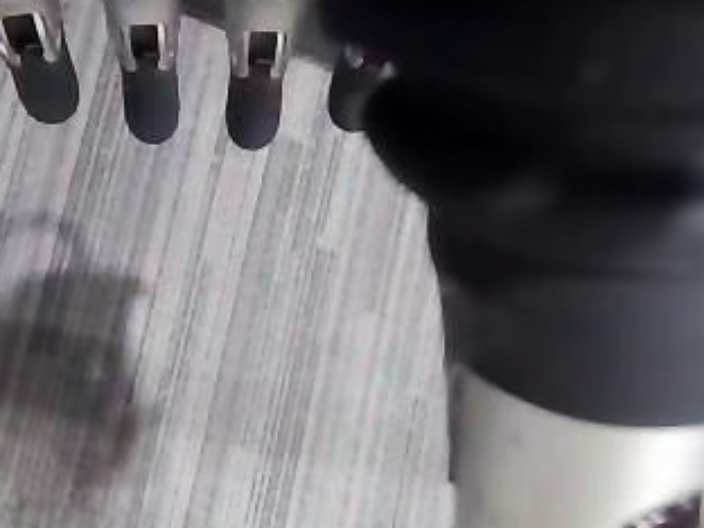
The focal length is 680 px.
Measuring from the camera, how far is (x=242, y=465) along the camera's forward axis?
23.94 inches

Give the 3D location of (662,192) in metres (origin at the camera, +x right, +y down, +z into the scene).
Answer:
(0.030, -0.007, 0.076)

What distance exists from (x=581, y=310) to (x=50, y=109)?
5.08 inches

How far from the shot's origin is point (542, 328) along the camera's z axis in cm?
8.3

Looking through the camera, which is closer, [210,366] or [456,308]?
[456,308]

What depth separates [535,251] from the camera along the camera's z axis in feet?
0.258

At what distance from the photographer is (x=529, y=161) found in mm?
77

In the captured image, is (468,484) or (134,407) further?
(134,407)

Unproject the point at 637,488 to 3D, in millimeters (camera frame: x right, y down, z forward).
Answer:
(36, 29, 95)

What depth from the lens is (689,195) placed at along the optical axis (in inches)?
2.93

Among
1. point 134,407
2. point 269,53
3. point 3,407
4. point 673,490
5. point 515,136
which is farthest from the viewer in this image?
point 134,407

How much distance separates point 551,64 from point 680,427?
0.049 metres

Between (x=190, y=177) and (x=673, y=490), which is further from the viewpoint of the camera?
(x=190, y=177)

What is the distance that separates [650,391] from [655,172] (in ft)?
0.087

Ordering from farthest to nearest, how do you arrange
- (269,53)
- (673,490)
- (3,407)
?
(3,407), (269,53), (673,490)

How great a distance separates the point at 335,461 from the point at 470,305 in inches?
23.30

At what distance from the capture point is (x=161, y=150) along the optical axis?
1.941ft

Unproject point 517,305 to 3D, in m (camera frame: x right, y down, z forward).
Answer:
(0.018, 0.005, 0.082)

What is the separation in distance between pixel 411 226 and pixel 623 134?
0.625m

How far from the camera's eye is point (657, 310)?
0.082 m

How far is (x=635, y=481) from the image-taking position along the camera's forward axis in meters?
0.095

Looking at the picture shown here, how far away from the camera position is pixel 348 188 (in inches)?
26.27

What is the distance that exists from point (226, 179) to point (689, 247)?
22.15 inches
